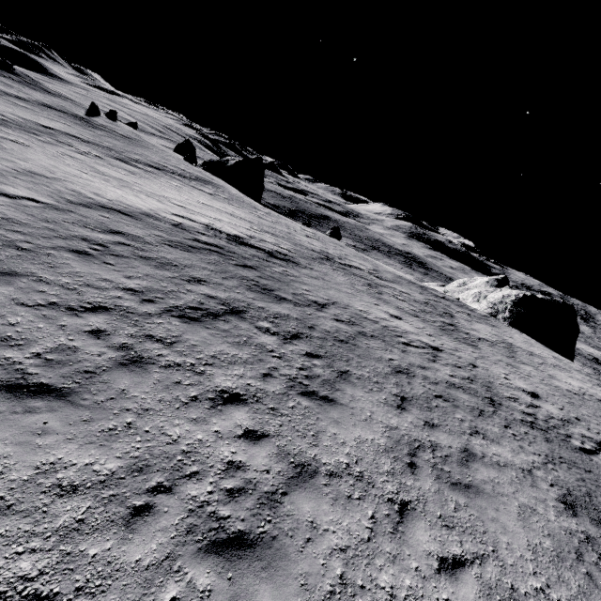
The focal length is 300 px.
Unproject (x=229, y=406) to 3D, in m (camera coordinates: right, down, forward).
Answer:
(-1.52, 2.27, 6.45)

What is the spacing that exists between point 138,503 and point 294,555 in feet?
7.77

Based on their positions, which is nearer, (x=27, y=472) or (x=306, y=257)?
(x=27, y=472)

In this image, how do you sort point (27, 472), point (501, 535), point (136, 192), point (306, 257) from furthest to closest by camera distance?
point (306, 257) → point (136, 192) → point (501, 535) → point (27, 472)

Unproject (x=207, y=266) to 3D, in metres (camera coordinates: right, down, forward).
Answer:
(-3.98, -1.46, 12.80)

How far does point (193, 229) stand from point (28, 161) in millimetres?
8592

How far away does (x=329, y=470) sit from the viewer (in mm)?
6051

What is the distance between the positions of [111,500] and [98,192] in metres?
16.2

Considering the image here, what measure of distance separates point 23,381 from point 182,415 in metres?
2.64

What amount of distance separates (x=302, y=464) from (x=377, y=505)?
162 centimetres

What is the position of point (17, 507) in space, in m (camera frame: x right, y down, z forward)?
(-3.42, 2.50, 3.63)

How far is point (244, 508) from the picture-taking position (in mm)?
4719

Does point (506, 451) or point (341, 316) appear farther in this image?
point (341, 316)

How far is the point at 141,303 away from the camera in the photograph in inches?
331

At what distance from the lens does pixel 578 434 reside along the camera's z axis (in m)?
13.4

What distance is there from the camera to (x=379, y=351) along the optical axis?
12.4m

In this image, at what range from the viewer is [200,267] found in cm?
1242

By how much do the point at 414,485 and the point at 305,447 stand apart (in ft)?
8.67

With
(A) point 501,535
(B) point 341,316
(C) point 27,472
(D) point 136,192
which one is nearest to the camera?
(C) point 27,472

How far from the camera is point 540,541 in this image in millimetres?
6734

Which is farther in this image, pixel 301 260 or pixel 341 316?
pixel 301 260

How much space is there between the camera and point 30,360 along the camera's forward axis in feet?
17.9

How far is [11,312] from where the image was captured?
623 cm
